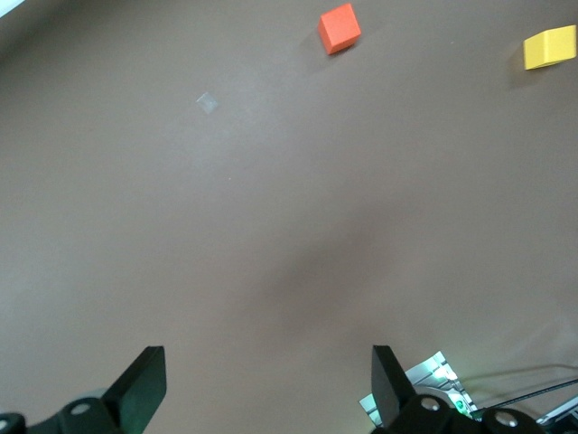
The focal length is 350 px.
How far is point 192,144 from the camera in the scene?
0.601 meters

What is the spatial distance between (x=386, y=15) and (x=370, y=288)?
18.93 inches

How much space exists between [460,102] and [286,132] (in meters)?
0.310

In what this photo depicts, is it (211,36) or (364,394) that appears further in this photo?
(364,394)

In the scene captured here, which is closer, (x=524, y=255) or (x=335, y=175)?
(x=335, y=175)

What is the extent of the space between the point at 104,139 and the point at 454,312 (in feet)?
2.377

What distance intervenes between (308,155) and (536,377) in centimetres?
66.7

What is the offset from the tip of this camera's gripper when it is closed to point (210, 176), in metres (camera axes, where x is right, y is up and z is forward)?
(-0.131, 0.140, 0.449)

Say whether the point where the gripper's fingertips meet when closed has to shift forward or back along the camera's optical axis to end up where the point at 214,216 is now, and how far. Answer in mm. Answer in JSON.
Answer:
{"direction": "forward", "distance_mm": 463}

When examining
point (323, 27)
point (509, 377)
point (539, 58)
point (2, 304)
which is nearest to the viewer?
point (323, 27)

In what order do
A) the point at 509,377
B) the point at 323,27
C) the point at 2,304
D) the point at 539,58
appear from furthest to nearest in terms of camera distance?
the point at 509,377
the point at 2,304
the point at 539,58
the point at 323,27

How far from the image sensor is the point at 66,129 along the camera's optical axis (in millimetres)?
585

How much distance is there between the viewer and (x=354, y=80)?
23.45 inches

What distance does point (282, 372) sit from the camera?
0.696 metres

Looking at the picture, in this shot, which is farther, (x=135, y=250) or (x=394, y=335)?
(x=394, y=335)

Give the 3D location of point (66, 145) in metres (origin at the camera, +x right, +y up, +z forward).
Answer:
(-0.383, 0.129, 0.590)

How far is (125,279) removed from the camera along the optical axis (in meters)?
0.641

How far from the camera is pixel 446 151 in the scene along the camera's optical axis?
62.8 centimetres

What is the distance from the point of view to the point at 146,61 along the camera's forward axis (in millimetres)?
571

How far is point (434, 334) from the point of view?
698 mm

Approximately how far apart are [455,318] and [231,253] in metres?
0.460

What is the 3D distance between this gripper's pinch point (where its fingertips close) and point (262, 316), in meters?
0.521

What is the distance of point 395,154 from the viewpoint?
624mm

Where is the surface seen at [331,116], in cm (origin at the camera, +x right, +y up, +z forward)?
(6.9, 18.1, 60.5)

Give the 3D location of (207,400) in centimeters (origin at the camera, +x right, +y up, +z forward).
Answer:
(-17.0, -36.2, 69.9)

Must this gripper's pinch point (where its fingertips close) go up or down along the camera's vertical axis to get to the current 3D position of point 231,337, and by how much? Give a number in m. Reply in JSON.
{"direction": "down", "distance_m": 0.163}

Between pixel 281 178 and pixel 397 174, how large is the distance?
21.0 centimetres
